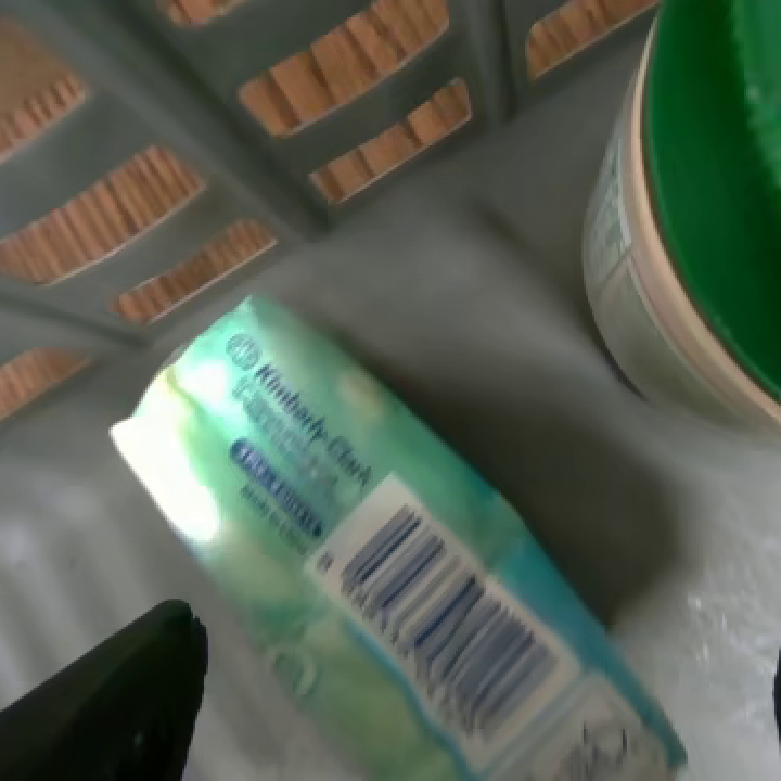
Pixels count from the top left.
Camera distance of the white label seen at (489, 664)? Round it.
0.08 m
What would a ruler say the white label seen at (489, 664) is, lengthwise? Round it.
0.03 m
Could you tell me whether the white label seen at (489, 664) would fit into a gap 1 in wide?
yes
